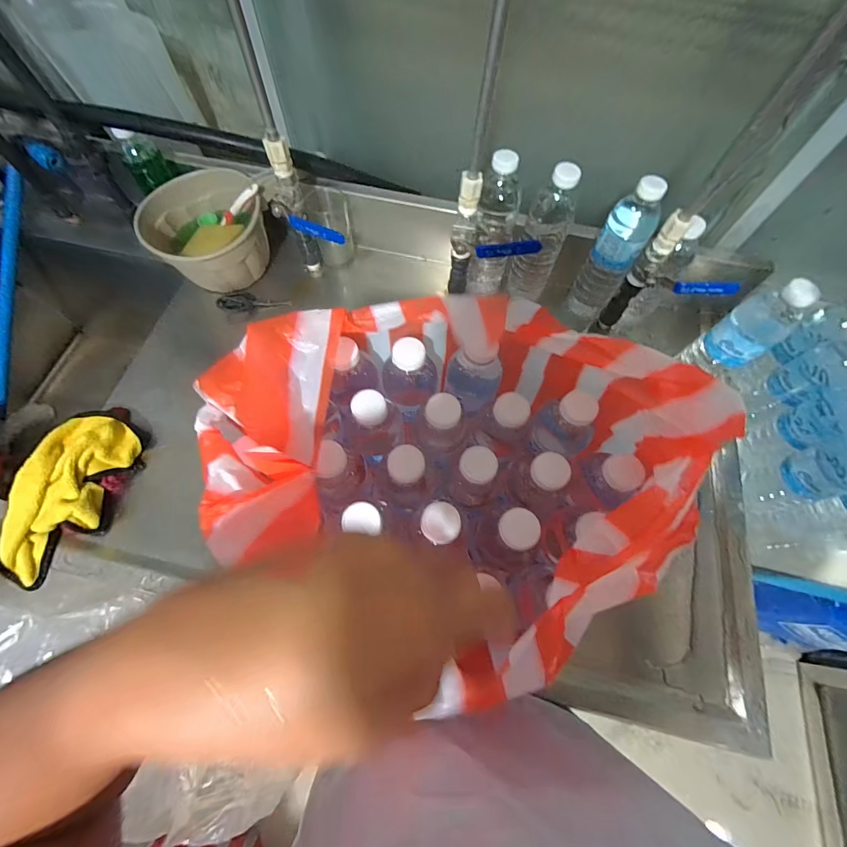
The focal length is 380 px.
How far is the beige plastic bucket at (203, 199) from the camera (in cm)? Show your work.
Edge pixels: (133, 230), (266, 230)
Real span ≈ 21.1 cm
Span in pixels = 266 - 133 = 133 px
Depth = focal length × real span / span in pixels = 380 × 21.1 / 133 = 60.3 cm
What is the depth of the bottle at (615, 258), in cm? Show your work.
Edge pixels: (661, 177), (569, 322)
Real span ≈ 25.0 cm
Span in pixels = √((661 - 569)² + (322 - 177)²) = 172 px
Depth = focal length × real span / span in pixels = 380 × 25.0 / 172 = 55.2 cm
